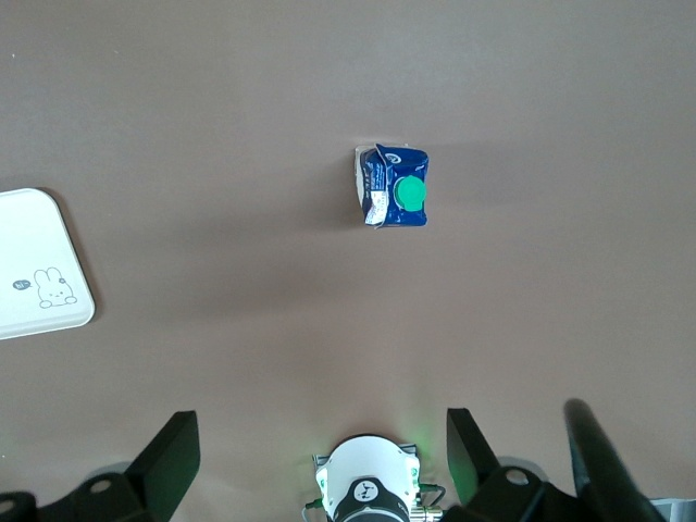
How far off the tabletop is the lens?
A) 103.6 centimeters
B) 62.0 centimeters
B
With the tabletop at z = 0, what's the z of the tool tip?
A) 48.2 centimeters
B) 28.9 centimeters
A
